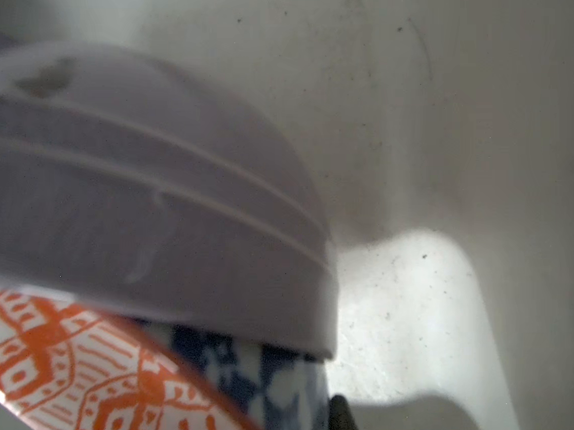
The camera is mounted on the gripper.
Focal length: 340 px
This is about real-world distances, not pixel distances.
[INFO] distance the spot at pixel (457, 50) to the spot at pixel (495, 387): 5in
[INFO] sensor-to-spot at pixel (457, 50) distance: 4in
[INFO] the spot at pixel (532, 28) depth: 4in
[INFO] viewer distance to the spot at pixel (565, 57): 4in
[INFO] depth reading for the spot at pixel (453, 142): 4in
